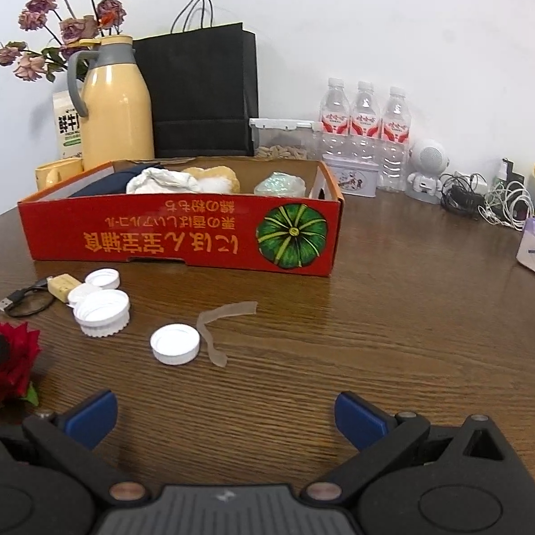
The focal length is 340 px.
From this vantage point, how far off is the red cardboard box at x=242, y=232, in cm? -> 27.4 centimeters
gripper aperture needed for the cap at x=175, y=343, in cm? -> 3.0 centimeters
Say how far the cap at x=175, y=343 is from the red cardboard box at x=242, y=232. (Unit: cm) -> 12.2 centimeters
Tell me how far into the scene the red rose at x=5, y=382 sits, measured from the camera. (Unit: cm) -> 15.6 centimeters
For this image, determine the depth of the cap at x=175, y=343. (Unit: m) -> 0.200 meters
